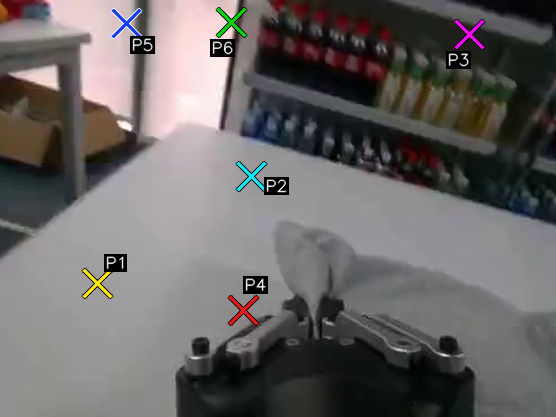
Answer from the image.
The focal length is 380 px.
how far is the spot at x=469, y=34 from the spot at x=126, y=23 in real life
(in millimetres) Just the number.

1572

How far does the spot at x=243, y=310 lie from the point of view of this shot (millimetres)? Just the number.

275

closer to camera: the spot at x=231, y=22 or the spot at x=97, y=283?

spot at x=97, y=283

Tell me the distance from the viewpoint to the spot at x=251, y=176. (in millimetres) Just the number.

465

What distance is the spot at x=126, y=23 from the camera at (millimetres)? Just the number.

1872

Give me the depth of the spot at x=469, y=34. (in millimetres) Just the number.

1391

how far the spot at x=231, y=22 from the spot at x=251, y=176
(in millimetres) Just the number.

1584

